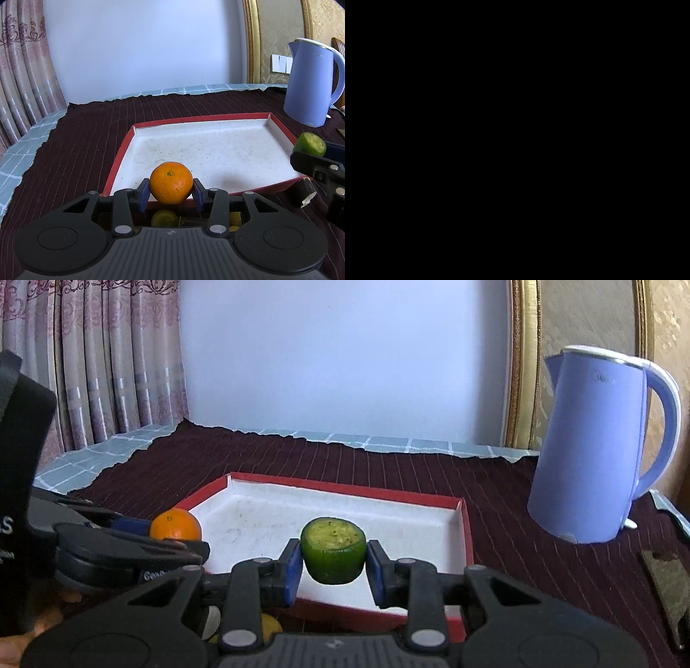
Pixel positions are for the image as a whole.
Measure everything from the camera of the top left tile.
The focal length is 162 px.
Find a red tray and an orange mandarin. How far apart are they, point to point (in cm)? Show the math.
Red tray: pixel (120, 160), depth ≈ 26.2 cm
Orange mandarin: pixel (171, 182), depth ≈ 12.7 cm
Gap across the image ≈ 8.4 cm
Depth gap = 26.2 − 12.7 = 13.5 cm
Distance = √(gap across the image² + depth gap²) = √(8.4² + 13.5²) = 15.9 cm
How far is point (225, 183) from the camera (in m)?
0.23
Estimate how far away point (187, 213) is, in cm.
19.0
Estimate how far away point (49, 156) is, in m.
0.34
